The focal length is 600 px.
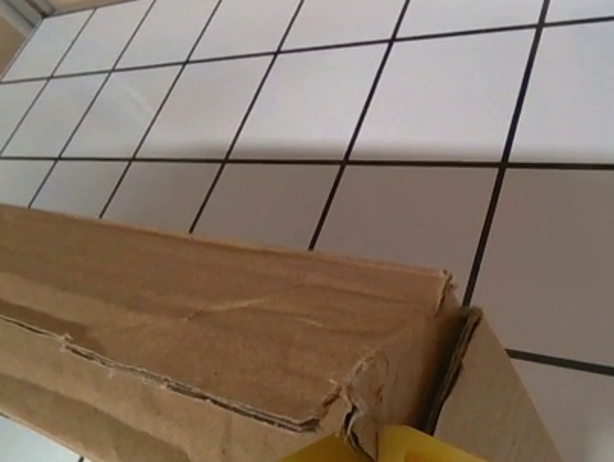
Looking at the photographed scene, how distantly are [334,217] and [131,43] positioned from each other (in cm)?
34.7

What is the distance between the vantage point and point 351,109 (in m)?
0.389

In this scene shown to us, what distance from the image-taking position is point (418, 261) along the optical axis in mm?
305

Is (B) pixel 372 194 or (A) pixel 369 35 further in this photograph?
(A) pixel 369 35

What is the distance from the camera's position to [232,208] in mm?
397

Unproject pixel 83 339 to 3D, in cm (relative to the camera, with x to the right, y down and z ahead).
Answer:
(-5.1, 2.5, 14.2)

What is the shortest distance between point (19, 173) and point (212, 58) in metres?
0.212

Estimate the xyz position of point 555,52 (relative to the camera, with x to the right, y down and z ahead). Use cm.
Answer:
(14.0, -10.1, 32.8)

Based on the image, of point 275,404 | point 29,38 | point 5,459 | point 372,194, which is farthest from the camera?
point 29,38

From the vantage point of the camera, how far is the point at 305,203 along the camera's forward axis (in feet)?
1.204

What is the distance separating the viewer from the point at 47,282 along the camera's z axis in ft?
0.545

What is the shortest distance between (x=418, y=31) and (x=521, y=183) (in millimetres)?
150

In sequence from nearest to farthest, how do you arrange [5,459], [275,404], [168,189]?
[275,404] < [5,459] < [168,189]

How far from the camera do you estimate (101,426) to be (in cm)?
13.7

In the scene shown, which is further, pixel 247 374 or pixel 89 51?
pixel 89 51

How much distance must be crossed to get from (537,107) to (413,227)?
9.4 cm

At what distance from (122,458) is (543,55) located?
0.996 feet

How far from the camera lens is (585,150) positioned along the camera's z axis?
287 millimetres

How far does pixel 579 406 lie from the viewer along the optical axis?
23.0 cm

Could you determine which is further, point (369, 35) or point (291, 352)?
point (369, 35)

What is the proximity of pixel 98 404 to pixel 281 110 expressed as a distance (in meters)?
0.313

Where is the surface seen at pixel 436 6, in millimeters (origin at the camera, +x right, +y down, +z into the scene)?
(87, -150, 399)

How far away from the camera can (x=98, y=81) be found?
1.919 feet
